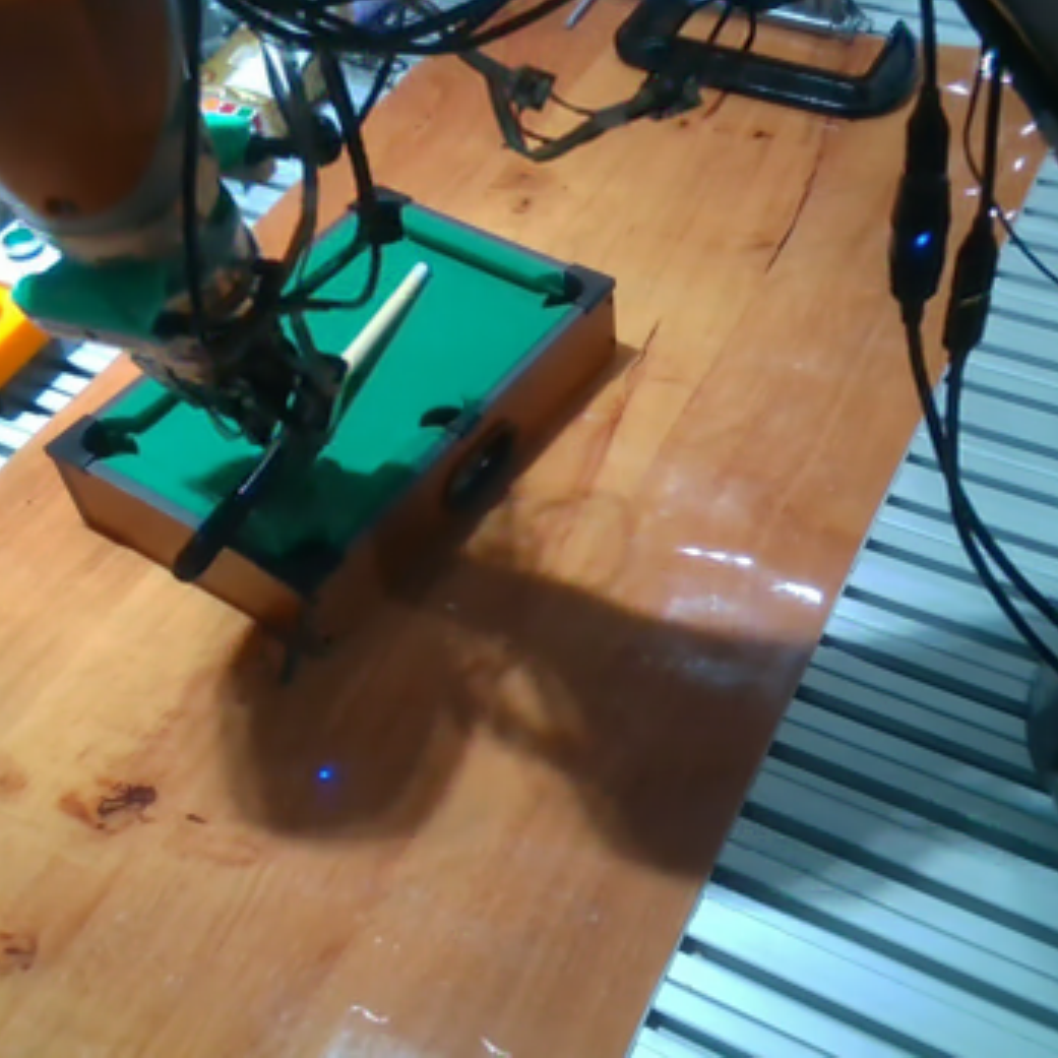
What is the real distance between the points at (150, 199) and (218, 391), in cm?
21.8
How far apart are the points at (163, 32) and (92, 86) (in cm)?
4.8
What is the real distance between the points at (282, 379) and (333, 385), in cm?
3.0
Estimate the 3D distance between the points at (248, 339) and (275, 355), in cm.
3.0
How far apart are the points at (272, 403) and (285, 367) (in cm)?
3.9
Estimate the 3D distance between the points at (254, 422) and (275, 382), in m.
0.095
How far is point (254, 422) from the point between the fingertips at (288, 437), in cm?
2.5
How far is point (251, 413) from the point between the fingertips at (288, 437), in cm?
3.1
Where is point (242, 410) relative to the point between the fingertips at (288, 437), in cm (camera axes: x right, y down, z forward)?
-2.3, -1.6, -3.0
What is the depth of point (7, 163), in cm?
59.6
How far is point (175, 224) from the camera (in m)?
0.678
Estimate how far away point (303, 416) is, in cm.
87.8
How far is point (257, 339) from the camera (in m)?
0.795
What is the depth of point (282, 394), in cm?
86.7
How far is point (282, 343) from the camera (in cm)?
82.0
